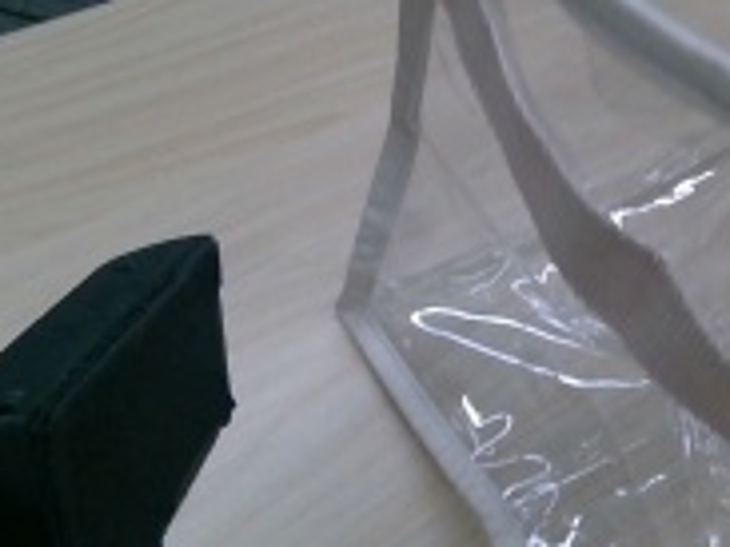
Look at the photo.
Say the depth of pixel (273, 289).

About 13.4 in

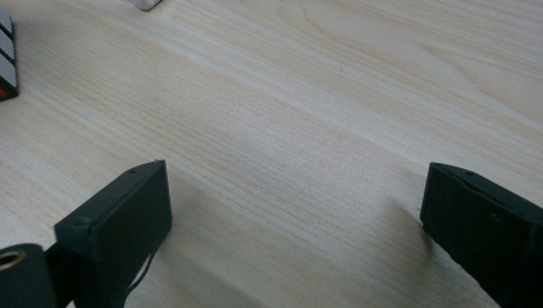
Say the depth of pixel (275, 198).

About 4.1 in

